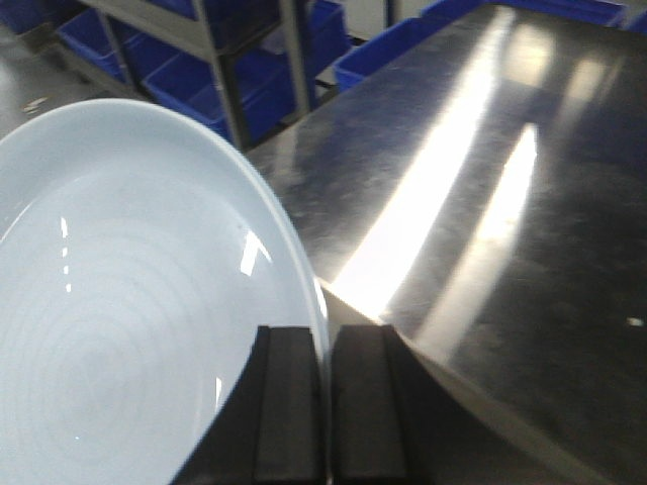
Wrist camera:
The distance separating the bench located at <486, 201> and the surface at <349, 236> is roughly 13 centimeters.
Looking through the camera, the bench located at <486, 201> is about 46 centimeters away.
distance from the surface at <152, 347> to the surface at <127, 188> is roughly 6 centimeters
